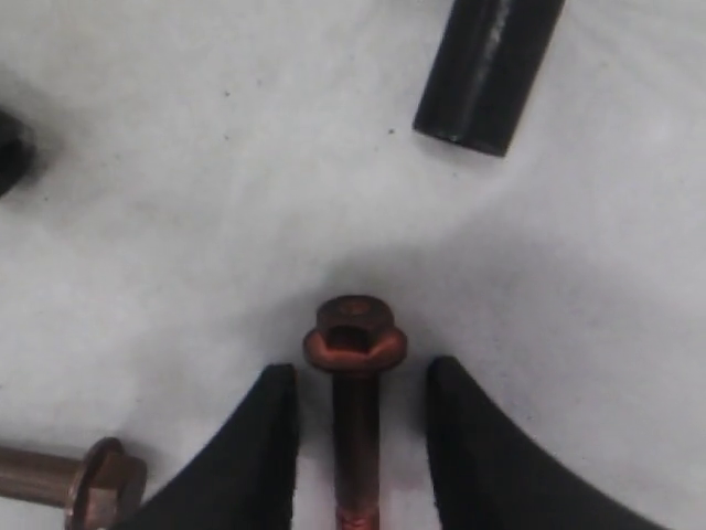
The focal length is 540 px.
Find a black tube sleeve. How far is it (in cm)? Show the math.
Location: (488, 66)
Edges: (439, 48), (534, 81)
Apparent span = sqrt((534 - 439)^2 + (81 - 48)^2) = 101 px
Physical span ≈ 1.6 cm
Distance from the camera = focal length * physical span / apparent span = 540 * 1.6 / 101 = 8.6 cm
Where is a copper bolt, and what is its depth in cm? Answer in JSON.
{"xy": [355, 424], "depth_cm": 9.9}
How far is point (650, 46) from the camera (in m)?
0.093
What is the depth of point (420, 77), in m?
0.094
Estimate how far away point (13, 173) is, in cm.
9.1
